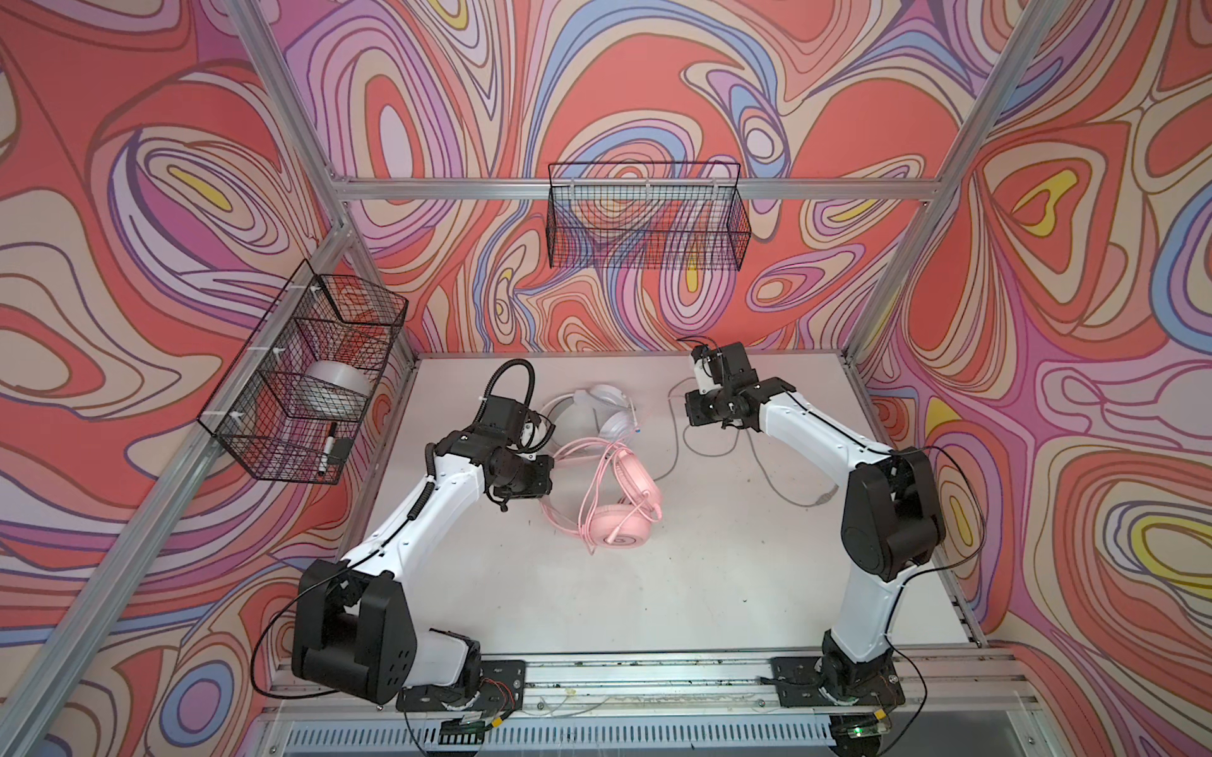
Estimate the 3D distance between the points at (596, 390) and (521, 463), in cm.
37.9
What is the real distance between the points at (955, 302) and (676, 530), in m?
0.705
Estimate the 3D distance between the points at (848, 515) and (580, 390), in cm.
66.7
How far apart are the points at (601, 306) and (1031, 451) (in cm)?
88.1
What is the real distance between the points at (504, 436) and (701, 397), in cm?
38.3
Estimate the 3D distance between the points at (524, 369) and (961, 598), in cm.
92.9
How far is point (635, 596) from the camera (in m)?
0.845
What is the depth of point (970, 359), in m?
0.871
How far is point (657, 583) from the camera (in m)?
0.857
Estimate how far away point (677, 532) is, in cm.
91.8
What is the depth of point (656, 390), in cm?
115.6
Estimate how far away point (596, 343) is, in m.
1.268
